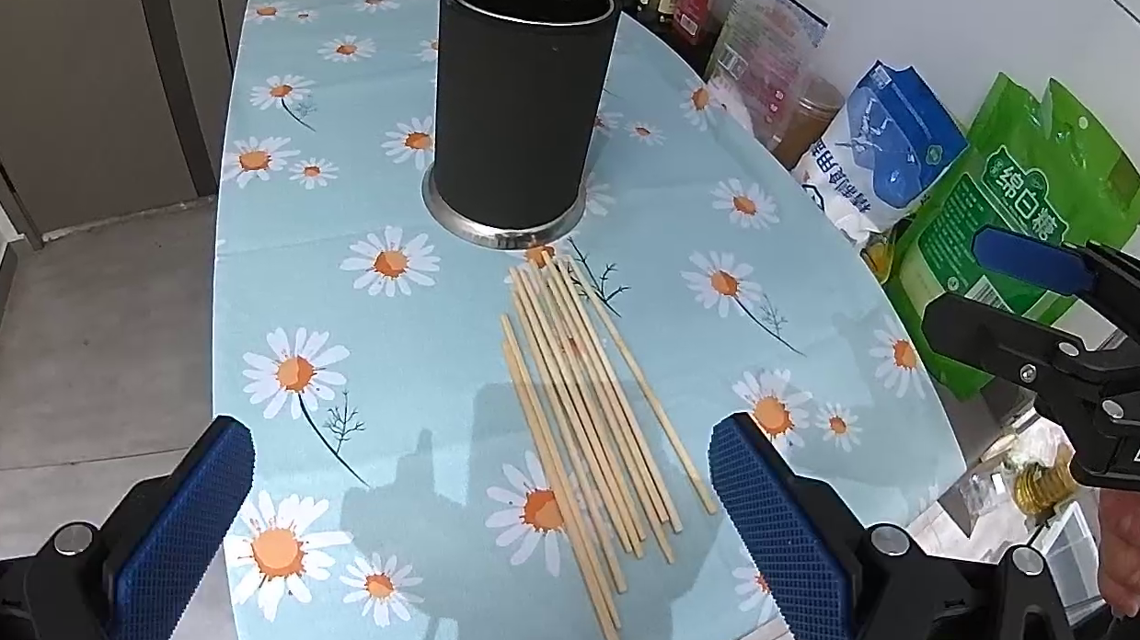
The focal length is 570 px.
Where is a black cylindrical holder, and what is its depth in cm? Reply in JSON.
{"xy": [526, 36], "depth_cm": 28.1}
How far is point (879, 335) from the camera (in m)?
0.35
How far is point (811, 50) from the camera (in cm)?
38.2
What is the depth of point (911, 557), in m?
0.06
